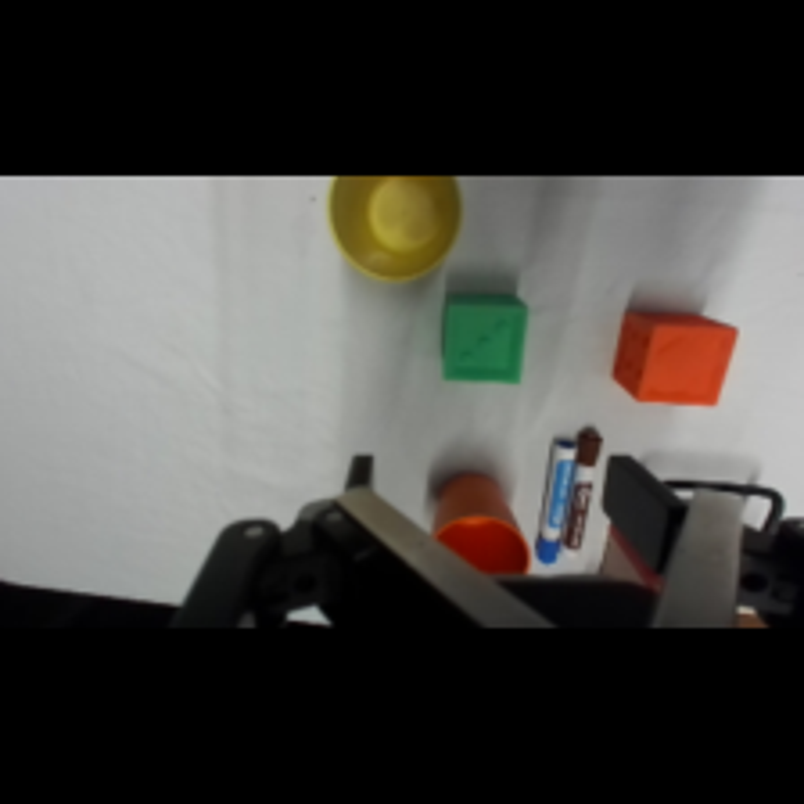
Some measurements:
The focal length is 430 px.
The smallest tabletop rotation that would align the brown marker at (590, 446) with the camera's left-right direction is 88°.
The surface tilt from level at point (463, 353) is 2°.
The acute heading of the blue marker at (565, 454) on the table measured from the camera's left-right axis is 87°.
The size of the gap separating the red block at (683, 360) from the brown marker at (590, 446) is 5.0 cm.
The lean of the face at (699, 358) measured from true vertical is 89°.
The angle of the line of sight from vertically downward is 20°.
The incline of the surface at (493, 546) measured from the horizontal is 59°.
